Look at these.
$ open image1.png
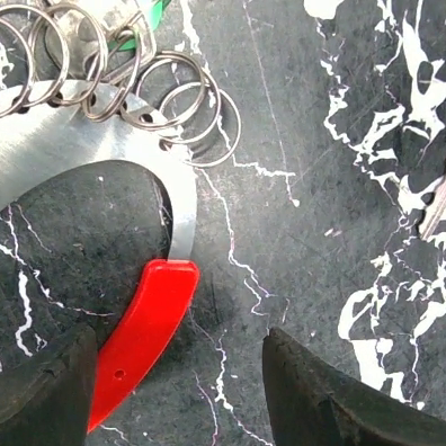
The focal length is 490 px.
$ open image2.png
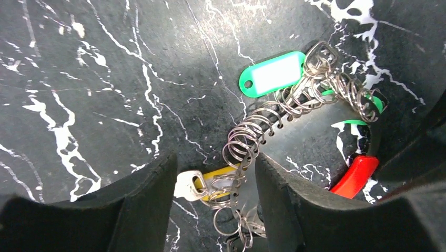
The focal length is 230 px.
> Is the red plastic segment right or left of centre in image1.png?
Left.
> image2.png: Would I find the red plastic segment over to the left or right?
Right.
